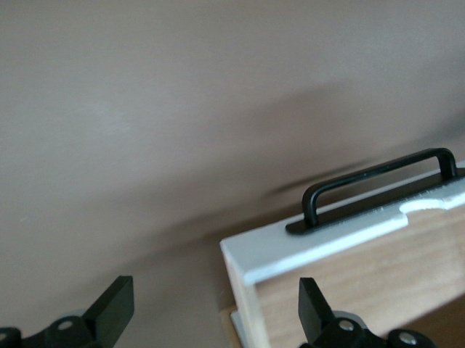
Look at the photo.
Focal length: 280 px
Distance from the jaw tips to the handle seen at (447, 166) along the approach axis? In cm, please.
10.8
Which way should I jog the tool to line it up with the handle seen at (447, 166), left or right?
right
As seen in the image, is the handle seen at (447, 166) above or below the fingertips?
above
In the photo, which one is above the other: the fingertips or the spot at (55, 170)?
the spot at (55, 170)
